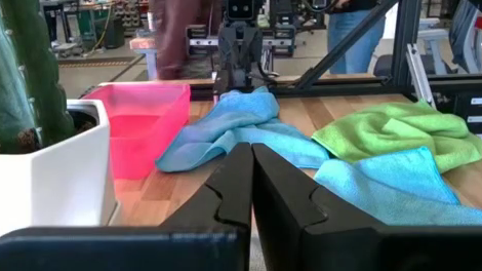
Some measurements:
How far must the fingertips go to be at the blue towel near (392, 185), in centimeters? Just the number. 35.3
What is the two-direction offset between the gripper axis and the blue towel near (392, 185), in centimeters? right: 18.9, then down: 17.4
